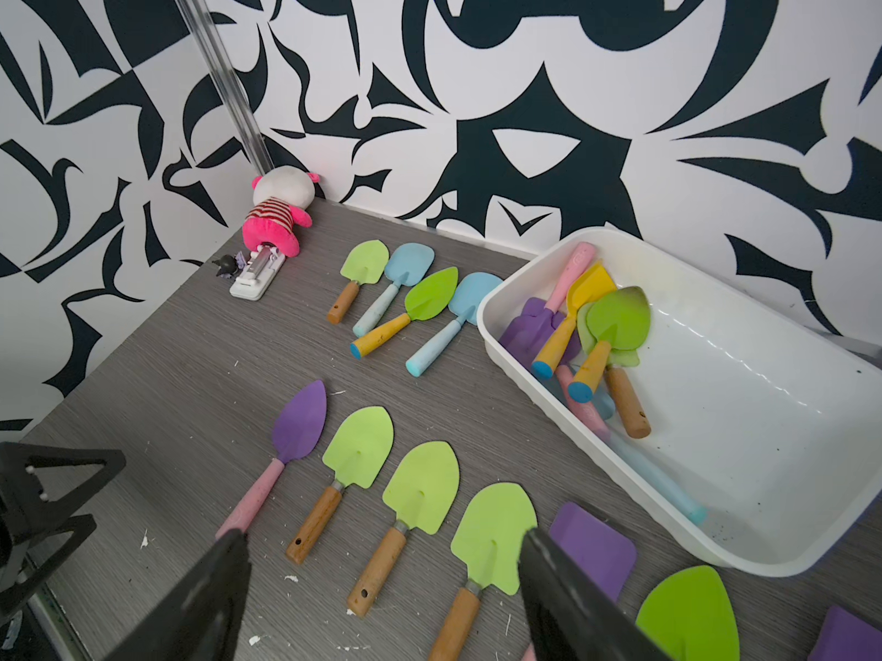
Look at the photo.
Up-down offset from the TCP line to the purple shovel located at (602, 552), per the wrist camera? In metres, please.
down by 0.238m
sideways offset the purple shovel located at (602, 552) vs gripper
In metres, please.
right by 0.197m
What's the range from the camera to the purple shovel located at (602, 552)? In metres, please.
0.346m
